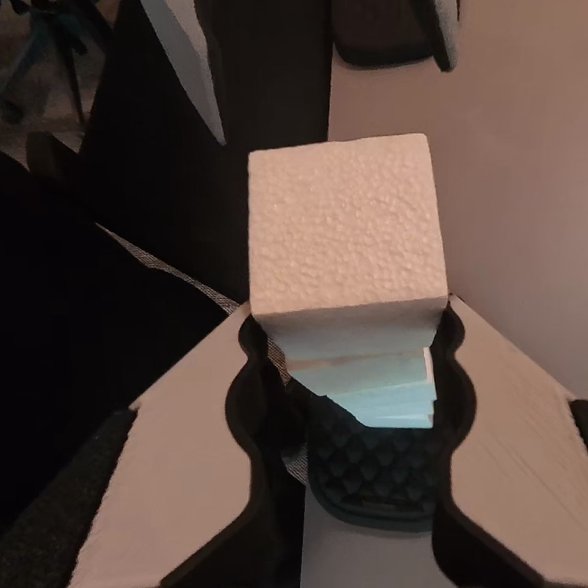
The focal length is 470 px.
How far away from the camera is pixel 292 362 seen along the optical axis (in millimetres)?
154

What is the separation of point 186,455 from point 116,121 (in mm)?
250

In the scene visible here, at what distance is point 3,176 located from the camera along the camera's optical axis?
0.249 metres

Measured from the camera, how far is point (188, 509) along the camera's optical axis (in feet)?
0.230

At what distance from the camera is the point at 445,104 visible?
1.474ft

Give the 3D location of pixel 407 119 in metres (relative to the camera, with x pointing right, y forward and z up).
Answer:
(0.112, 0.456, 0.160)

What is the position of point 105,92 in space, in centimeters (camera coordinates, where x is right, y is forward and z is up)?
(-9.8, 28.6, 10.5)

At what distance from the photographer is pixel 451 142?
1.418 feet

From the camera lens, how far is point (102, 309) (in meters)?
0.268

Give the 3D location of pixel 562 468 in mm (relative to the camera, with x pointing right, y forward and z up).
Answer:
(45, 70, -30)

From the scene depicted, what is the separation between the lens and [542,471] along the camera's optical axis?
2.77 inches

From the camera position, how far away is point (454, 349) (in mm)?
105

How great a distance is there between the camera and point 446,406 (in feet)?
0.343
